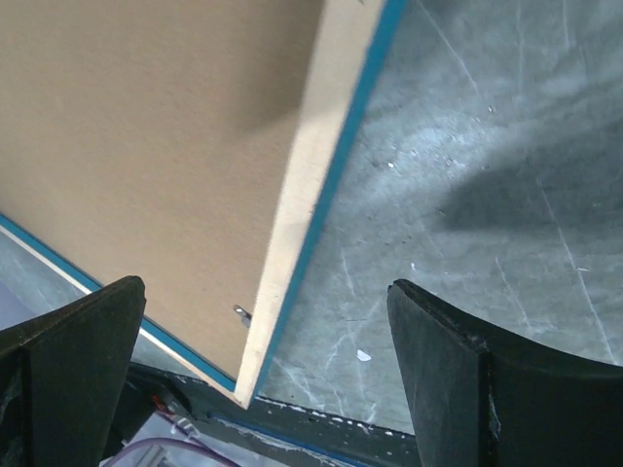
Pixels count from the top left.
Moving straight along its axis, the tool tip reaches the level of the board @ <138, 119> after 0.094 meters.
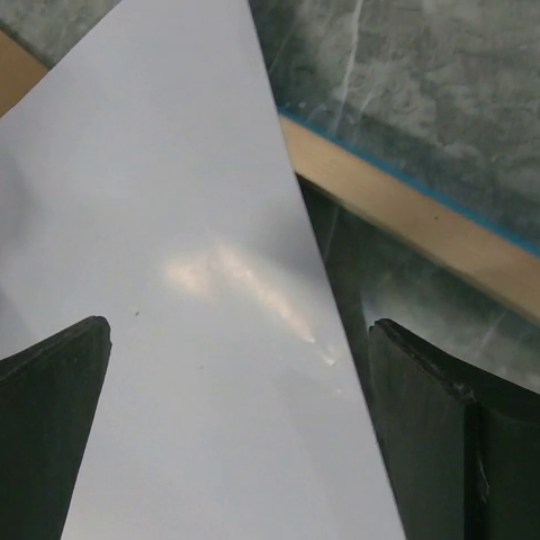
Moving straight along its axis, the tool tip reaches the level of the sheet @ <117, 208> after 0.095 meters.
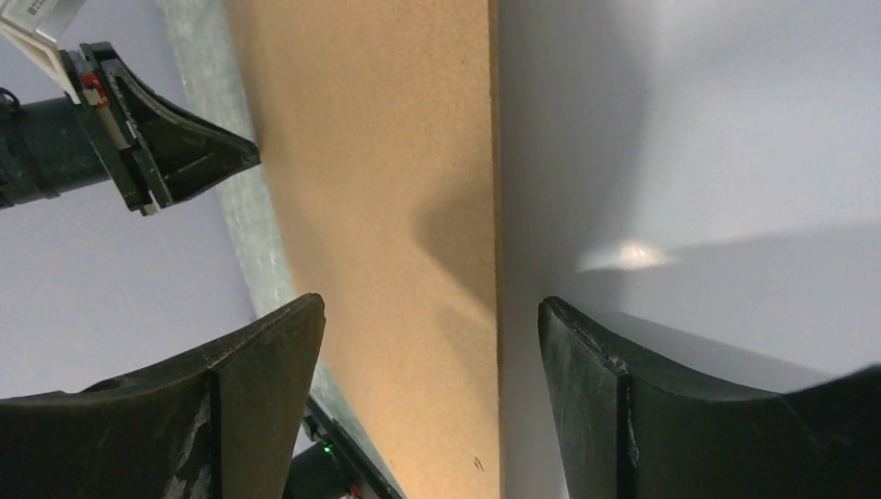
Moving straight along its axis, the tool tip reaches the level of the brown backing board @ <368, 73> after 0.075 meters.
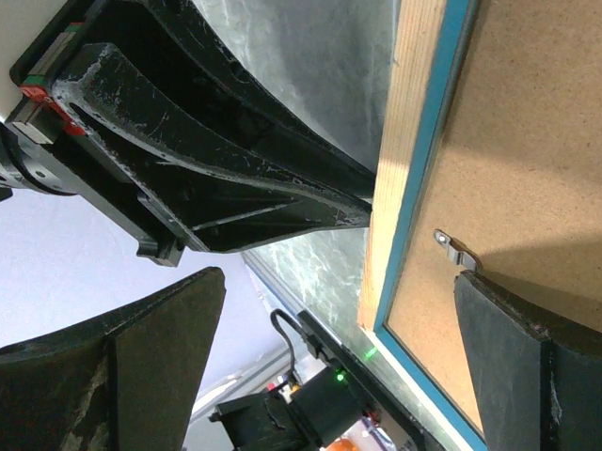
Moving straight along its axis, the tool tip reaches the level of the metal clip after 0.006 meters.
